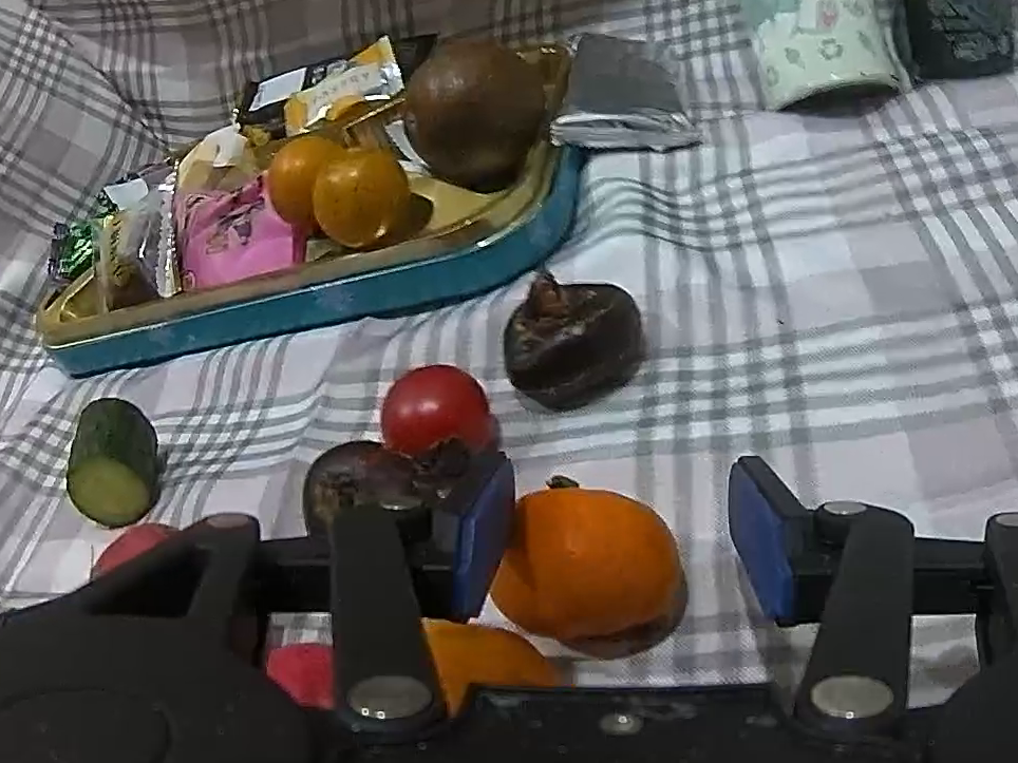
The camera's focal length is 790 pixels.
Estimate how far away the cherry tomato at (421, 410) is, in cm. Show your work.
Actual size ≈ 3.2 cm
Edges: (380, 414), (488, 405)
Size in the image = √((488 − 380)² + (414 − 405)²) = 108 px
Depth = focal length × actual size / size in the image = 790 × 3.2 / 108 = 23.4 cm
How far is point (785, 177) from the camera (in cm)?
31.5
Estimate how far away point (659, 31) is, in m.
0.439
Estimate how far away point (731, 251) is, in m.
0.287
